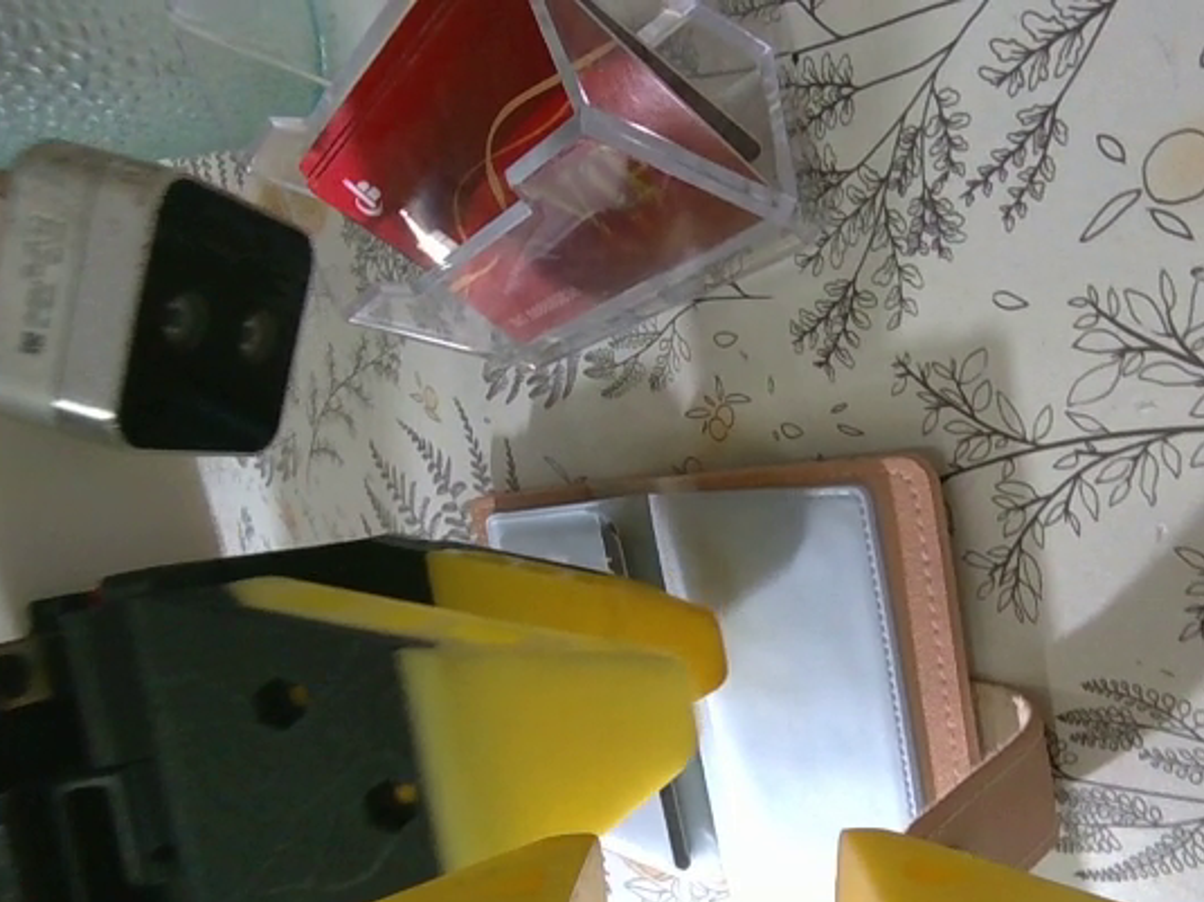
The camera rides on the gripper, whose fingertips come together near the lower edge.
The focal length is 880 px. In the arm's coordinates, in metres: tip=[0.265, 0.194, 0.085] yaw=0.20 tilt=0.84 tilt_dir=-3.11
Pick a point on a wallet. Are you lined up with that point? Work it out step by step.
Wallet: at (847, 720)
Where the gripper would land if lowered straight down: (1057, 661)
Offset right in the picture ≈ -0.034 m
Offset up in the picture ≈ -0.021 m
Picture right, in the arm's axes = (cos(yaw), sin(yaw)) = (cos(0.20), sin(0.20)) = (0.980, 0.199)
Picture up, in the arm's axes = (-sin(yaw), cos(yaw)) = (-0.199, 0.980)
Move = offset right × picture right + offset up × picture up = -0.034 × (0.980, 0.199) + (-0.021) × (-0.199, 0.980) = (-0.029, -0.027) m
Target = tip + move = (0.265, 0.194) + (-0.029, -0.027) = (0.236, 0.167) m
Length of the move = √((-0.029)² + (-0.027)²) = 0.040 m
Lined up (within 0.02 m)? 0.040 ≥ 0.02, so no
